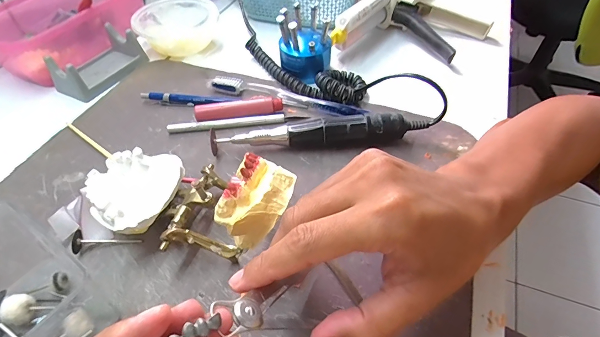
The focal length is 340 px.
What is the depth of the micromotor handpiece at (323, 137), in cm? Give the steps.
Edges: (209, 140), (437, 121)
Physical span across the line of sight ≈ 20.9 cm
Span in the image = √((437 − 209)² + (140 − 121)²) = 229 px
Depth = focal length × physical span ÷ span in the image = 340 × 20.9 ÷ 229 = 31.0 cm
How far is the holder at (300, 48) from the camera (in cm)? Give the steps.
Edges: (298, 2), (306, 83)
Physical span across the line of sight ≈ 9.1 cm
Span in the image = √((306 − 298)² + (83 − 2)²) = 81 px
Depth = focal length × physical span ÷ span in the image = 340 × 9.1 ÷ 81 = 38.2 cm
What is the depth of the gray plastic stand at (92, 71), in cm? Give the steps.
Edges: (54, 86), (137, 40)
Physical span across the line of sight ≈ 11.1 cm
Span in the image = √((137 − 54)² + (86 − 40)²) = 95 px
Depth = focal length × physical span ÷ span in the image = 340 × 11.1 ÷ 95 = 39.7 cm
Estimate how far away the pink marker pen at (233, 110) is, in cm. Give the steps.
Edges: (194, 114), (282, 104)
Physical span across the line of sight ≈ 9.0 cm
Span in the image = √((282 − 194)² + (114 − 104)²) = 89 px
Depth = focal length × physical span ÷ span in the image = 340 × 9.0 ÷ 89 = 34.4 cm
